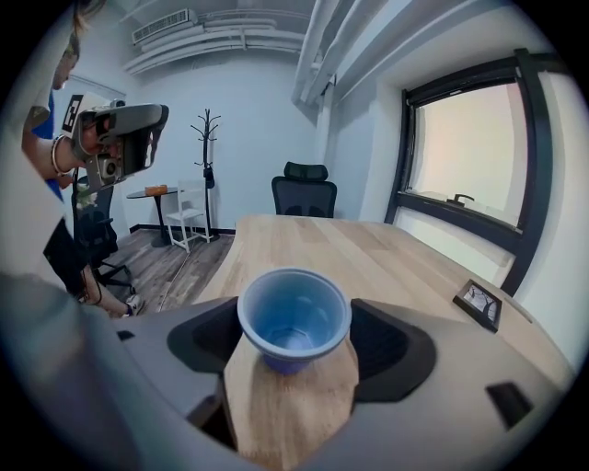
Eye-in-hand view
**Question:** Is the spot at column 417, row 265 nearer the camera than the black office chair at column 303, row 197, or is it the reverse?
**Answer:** The spot at column 417, row 265

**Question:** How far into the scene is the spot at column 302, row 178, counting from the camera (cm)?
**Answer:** Roughly 109.7 centimeters

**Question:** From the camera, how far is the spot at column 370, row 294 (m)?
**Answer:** Roughly 0.204 meters

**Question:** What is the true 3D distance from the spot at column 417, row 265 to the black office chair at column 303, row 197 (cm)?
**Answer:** Roughly 88.4 centimeters

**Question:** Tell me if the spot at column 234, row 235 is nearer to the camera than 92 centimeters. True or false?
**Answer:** False

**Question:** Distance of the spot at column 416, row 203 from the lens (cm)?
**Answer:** Roughly 77.2 centimeters

